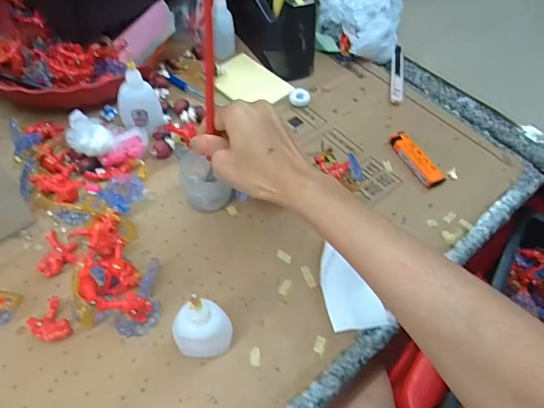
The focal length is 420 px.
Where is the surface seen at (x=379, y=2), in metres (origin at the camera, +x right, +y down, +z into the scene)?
(0.146, -0.275, 0.571)

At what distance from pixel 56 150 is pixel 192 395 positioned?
0.301 m

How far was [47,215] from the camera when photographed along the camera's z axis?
0.414 meters

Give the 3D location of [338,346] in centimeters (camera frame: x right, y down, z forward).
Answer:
(5.7, 12.2, 36.4)

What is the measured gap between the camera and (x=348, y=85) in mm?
579

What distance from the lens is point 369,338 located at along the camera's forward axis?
14.86 inches

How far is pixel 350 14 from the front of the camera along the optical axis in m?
0.561

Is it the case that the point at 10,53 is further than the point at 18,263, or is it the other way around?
the point at 10,53

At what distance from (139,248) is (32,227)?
10.9 centimetres

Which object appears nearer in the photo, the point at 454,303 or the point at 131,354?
the point at 454,303

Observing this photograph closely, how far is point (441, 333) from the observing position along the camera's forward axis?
0.248 metres

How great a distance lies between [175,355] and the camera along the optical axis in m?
0.345

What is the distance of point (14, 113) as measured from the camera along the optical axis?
505 millimetres

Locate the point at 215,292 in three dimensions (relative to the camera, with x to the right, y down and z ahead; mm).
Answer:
(-51, 80, 379)

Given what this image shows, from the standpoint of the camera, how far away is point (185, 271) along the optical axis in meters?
0.393

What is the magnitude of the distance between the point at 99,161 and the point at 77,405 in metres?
0.239

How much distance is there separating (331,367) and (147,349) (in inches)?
6.07

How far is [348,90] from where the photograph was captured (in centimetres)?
57.2

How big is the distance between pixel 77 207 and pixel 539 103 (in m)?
0.649

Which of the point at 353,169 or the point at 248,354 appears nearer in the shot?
the point at 248,354

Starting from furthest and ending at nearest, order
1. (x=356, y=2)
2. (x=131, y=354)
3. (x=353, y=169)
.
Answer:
(x=356, y=2) → (x=353, y=169) → (x=131, y=354)

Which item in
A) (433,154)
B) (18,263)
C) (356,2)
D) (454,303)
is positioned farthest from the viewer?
(356,2)

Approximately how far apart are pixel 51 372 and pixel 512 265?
631 millimetres
